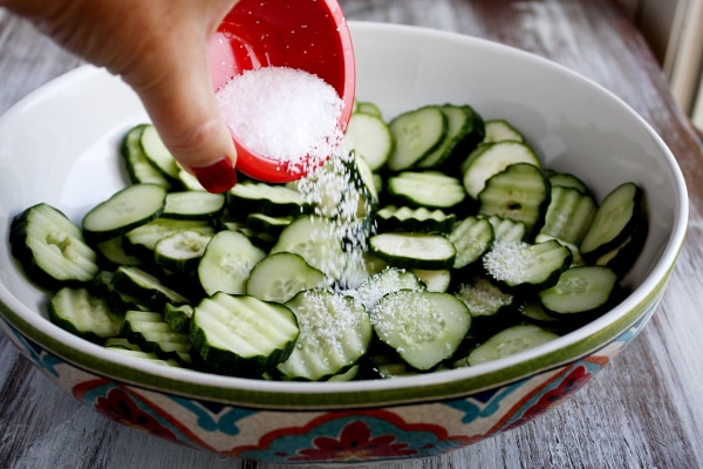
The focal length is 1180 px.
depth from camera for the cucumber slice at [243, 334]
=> 514mm
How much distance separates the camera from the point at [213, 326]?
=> 514mm
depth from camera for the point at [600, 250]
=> 589mm
